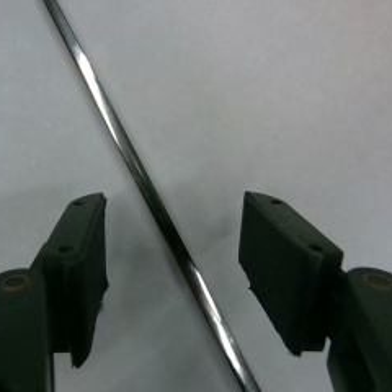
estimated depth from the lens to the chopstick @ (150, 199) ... 4.6 inches
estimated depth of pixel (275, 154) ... 4.9 inches
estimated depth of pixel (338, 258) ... 2.8 inches
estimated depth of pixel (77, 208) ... 3.4 inches
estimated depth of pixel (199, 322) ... 4.8 inches
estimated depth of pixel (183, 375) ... 4.8 inches
